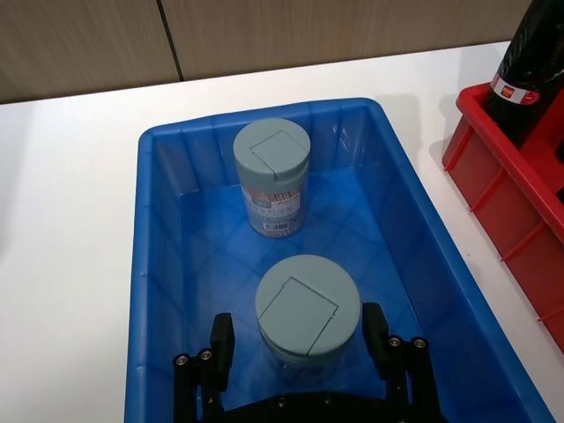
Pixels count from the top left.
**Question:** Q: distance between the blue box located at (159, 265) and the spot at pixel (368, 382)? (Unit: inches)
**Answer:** 5.7 inches

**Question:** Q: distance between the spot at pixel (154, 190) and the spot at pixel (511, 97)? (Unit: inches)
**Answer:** 9.6 inches

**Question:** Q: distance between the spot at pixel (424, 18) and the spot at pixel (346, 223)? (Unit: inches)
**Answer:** 11.1 inches

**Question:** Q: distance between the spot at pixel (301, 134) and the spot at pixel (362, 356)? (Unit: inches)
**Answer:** 5.7 inches

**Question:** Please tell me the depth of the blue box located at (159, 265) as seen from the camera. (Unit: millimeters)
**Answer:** 198 millimeters

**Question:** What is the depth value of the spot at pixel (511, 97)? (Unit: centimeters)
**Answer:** 23.2 centimeters

